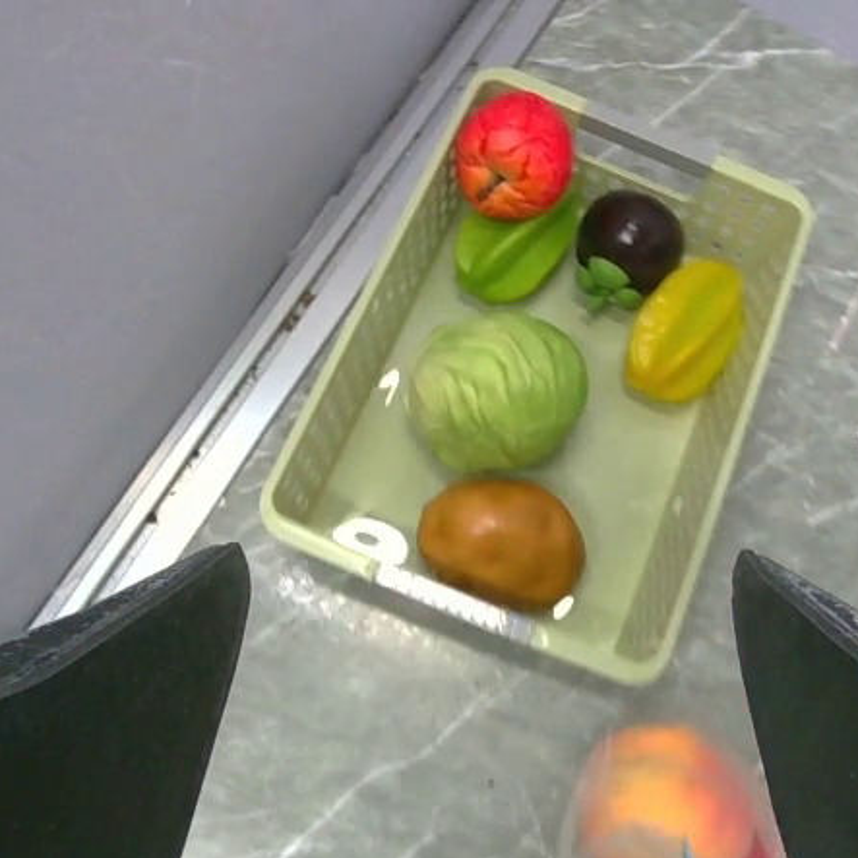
Side to side, the width of the red apple located at (516,150) is about 6.8 centimeters.
Along the camera's viewing axis, the red apple located at (516,150) is 44.4 centimeters out.
